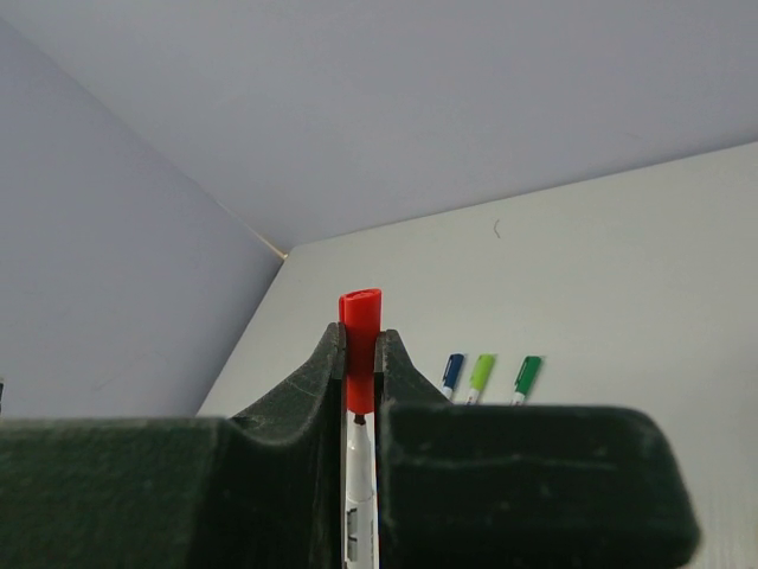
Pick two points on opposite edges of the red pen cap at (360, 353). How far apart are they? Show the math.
True size ≈ 4.0 cm
Opposite edges: (360, 291), (360, 413)
Size in pixels = 413 - 291 = 122 px
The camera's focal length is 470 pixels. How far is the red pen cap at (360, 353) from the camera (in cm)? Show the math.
Depth = focal length × true size / size in pixels = 470 × 4.0 / 122 = 15.4 cm
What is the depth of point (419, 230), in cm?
71.7
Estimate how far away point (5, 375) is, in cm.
63.9
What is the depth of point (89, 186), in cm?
73.6
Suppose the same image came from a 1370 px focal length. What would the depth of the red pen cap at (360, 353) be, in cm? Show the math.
Depth = focal length × true size / size in pixels = 1370 × 4.0 / 122 = 44.9 cm
